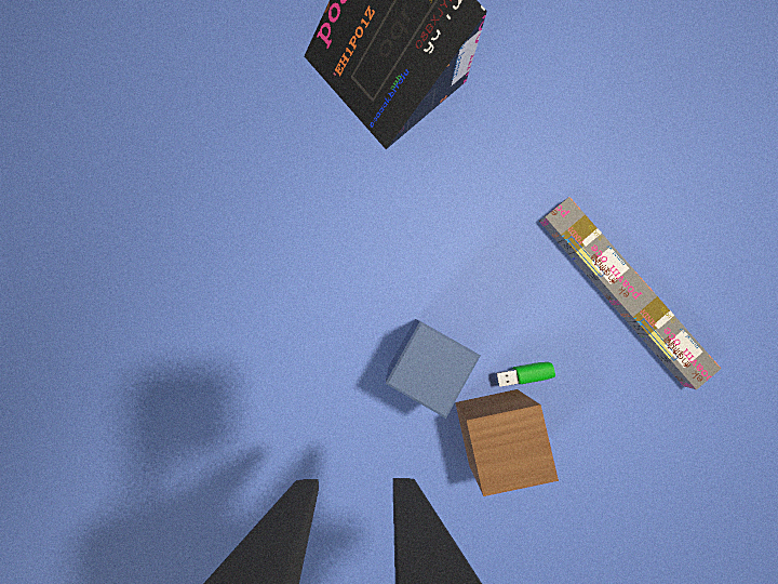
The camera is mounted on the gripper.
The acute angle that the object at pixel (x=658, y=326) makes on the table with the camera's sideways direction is 50 degrees.
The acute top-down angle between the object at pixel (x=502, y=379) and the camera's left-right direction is 10 degrees.
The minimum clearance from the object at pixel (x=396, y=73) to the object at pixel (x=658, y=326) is 10.1 cm.
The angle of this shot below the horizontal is 87 degrees.
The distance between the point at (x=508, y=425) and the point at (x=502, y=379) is 3.6 cm.
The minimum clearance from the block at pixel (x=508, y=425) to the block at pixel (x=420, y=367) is 1.3 cm.
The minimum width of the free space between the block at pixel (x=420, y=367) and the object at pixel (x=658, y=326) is 9.0 cm.
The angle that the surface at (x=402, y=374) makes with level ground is 0 degrees.
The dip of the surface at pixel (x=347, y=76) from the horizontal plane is 40 degrees.
